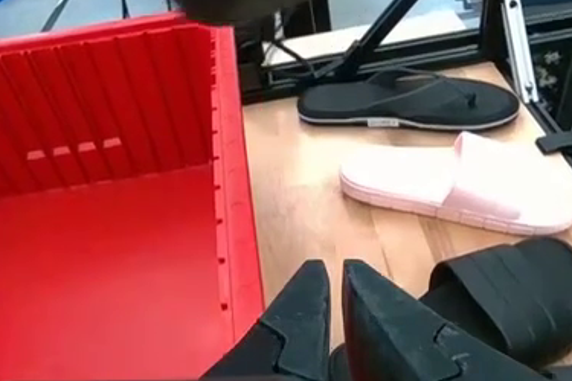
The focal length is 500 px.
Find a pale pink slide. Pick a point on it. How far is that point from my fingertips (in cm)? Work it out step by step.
Where the fingertips would meet: pixel (333, 275), depth ≈ 11.0 cm
Pale pink slide: pixel (485, 183), depth ≈ 49.6 cm
Forward = object depth - fingertip depth = 49.6 - 11.0 = 38.6 cm
Right of the fingertips ≈ 19.0 cm
Down from the fingertips ≈ -2.5 cm
Straight-line distance = √(forward² + right² + down²) = √(38.6² + 19.0² + (-2.5)²) = 43.1 cm
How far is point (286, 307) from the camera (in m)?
0.080
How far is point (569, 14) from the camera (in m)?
0.771
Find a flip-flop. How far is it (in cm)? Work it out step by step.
Position in the image: (414, 99)
Edges: (303, 93), (519, 104)
Span in the image = √((519 - 303)² + (104 - 93)²) = 216 px
True span ≈ 28.7 cm
Depth = focal length × true span / span in the image = 500 × 28.7 / 216 = 66.4 cm
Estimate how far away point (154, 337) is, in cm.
47.4
